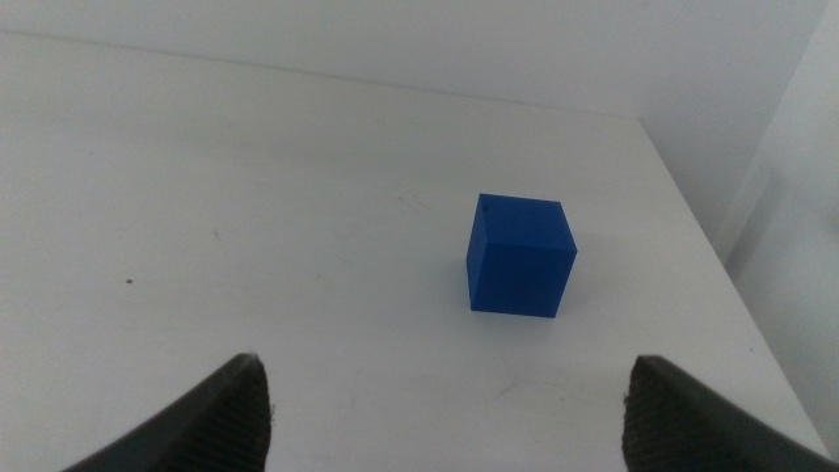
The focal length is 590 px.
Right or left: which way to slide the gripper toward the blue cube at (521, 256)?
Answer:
Right.
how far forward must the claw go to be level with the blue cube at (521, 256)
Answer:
Approx. 21 cm.
